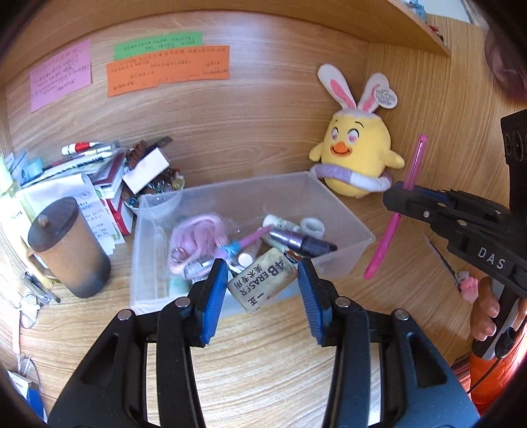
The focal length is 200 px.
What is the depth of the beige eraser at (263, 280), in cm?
11.8
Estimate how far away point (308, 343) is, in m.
0.18
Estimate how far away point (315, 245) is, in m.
0.24
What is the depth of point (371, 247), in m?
0.29
